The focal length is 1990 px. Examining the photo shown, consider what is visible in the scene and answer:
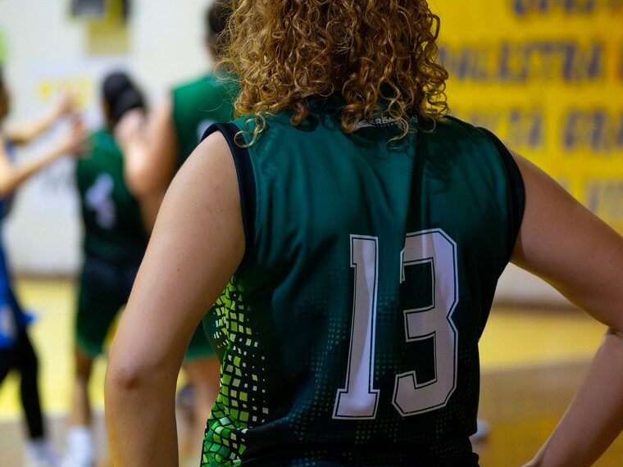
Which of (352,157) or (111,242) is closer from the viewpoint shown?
(352,157)

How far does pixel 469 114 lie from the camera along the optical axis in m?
16.7

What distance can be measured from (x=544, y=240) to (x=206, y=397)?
382 cm

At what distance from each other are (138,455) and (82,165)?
629cm

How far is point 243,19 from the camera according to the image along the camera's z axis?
91.2 inches

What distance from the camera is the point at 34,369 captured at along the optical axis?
7.52m

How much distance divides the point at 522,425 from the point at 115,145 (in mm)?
2362

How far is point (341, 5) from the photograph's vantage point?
2171 mm

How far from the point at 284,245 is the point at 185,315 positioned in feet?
0.41

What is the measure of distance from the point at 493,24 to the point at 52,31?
578cm

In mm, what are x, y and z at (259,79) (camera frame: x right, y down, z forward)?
(-59, -174, 2239)

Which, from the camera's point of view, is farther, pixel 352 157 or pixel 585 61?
pixel 585 61

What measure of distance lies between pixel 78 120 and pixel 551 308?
915 cm

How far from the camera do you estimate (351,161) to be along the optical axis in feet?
6.98

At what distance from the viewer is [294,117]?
7.04 feet

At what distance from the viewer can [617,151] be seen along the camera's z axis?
51.6 ft

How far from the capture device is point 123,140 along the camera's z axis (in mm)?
7782

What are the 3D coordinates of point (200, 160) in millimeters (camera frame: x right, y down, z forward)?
(-114, -76, 2046)

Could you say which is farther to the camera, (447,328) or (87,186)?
(87,186)

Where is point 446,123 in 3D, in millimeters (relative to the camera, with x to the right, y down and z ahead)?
(156, -128, 2303)

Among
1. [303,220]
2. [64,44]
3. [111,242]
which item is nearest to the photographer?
[303,220]

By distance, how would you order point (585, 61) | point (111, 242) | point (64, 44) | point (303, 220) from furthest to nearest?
1. point (64, 44)
2. point (585, 61)
3. point (111, 242)
4. point (303, 220)

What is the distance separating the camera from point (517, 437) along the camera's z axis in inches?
344
